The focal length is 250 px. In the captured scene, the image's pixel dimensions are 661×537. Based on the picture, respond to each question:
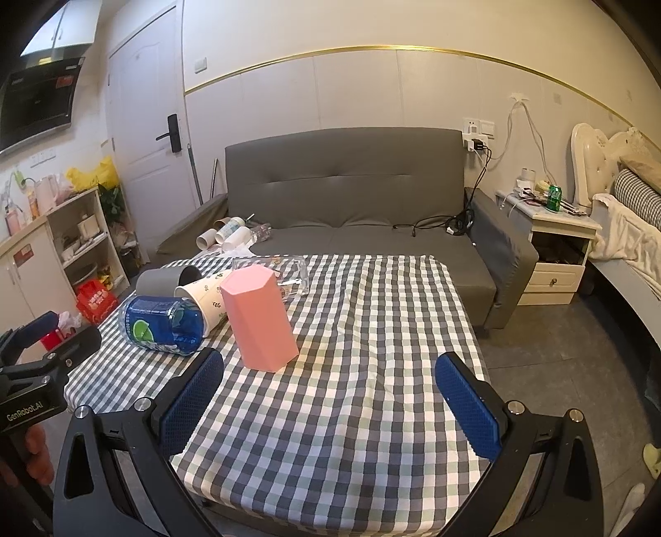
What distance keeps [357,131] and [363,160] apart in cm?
14.0

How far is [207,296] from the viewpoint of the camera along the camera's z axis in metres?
0.284

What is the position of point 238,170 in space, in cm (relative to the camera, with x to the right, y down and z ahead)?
(-47.7, -55.4, 117.7)

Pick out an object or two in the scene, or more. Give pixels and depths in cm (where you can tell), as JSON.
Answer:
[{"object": "checked tablecloth", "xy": [351, 413], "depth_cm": 19.6}, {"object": "pink faceted cup", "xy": [260, 318], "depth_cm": 22.5}, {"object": "clear glass", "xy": [281, 275]}]

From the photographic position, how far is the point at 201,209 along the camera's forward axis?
114.3cm

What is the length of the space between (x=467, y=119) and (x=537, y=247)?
68.0 cm

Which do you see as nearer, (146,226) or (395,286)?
(395,286)

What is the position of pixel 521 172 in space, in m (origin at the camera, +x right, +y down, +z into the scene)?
(0.993, -0.547, 0.965)

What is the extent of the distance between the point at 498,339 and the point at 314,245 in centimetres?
84.2

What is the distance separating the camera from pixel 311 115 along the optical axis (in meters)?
1.066

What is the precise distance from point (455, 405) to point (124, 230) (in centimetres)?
243.9

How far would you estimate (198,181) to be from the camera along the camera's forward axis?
1.333 m

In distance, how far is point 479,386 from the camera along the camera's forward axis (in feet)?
0.237

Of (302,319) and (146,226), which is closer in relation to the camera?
(302,319)

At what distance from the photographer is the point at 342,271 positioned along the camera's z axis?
1.297ft

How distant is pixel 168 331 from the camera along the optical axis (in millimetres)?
238

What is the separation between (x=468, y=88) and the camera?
831 mm

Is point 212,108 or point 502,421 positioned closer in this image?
point 502,421
